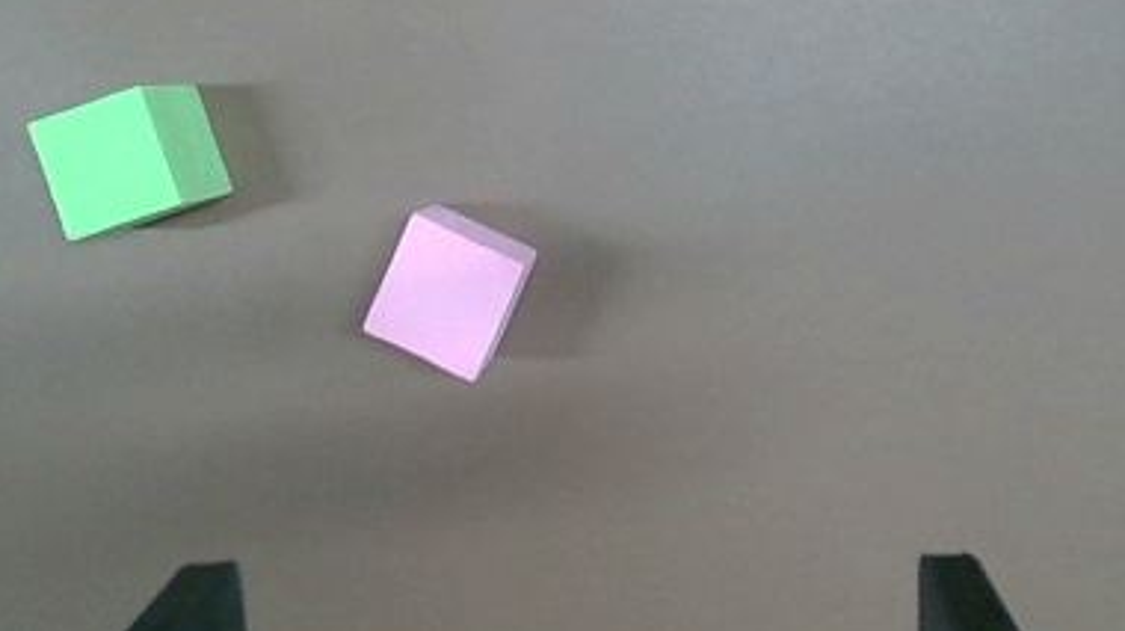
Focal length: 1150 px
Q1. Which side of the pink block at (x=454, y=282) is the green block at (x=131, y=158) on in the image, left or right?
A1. left

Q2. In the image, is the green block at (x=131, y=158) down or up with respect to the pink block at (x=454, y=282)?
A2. up

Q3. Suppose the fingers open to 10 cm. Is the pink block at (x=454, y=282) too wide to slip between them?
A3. no

